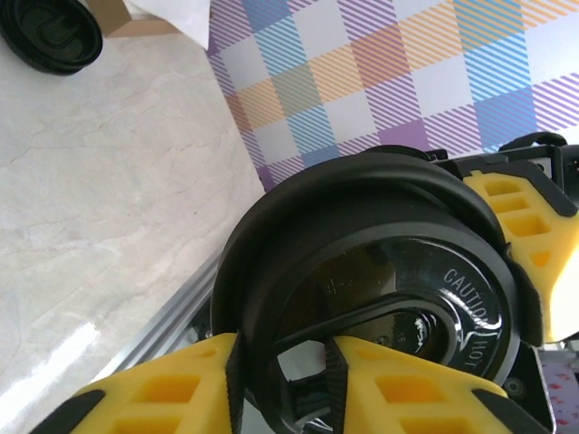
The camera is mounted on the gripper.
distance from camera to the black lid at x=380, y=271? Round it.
3 in
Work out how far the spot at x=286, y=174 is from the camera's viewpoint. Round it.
33 in
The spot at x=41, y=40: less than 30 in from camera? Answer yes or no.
yes
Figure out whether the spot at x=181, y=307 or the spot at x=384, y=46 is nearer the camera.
the spot at x=181, y=307
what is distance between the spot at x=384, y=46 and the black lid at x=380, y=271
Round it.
26 in
